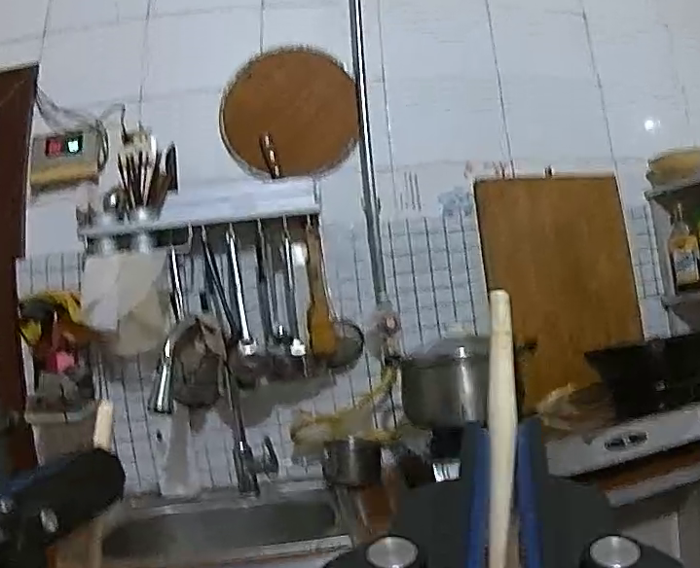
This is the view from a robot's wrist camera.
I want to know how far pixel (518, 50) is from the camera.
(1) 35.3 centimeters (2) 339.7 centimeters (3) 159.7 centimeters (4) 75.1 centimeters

(3)

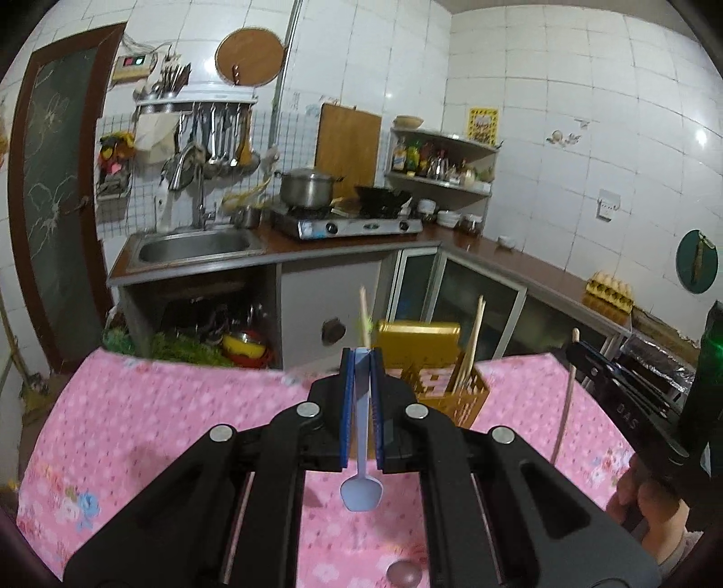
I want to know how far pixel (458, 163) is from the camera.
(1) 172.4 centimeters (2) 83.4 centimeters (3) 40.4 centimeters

(1)

